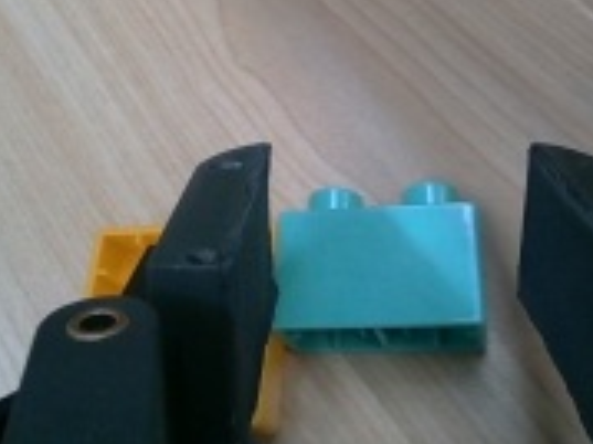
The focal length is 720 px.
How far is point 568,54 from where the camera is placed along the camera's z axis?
13.1 cm

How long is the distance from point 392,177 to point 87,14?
0.279ft

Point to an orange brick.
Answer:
(120, 260)

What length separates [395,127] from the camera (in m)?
0.134

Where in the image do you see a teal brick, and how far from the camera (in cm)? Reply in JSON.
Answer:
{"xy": [379, 266], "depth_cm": 9.0}

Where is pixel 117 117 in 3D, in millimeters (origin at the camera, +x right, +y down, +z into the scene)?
(-37, -22, 152)

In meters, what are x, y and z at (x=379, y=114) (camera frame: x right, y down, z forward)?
(0.016, -0.021, 0.136)

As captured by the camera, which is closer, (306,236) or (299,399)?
(306,236)

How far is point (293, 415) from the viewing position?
0.118m

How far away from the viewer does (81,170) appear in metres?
0.148

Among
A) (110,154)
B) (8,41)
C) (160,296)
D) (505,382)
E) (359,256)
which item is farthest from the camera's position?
(8,41)

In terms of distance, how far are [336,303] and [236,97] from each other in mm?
68

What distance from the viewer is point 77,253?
5.52 inches

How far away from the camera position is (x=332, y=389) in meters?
0.118

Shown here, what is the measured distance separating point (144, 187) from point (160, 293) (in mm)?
77

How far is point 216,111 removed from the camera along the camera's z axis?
0.146m

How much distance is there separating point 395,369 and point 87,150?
0.254 feet

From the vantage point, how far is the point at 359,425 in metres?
0.114
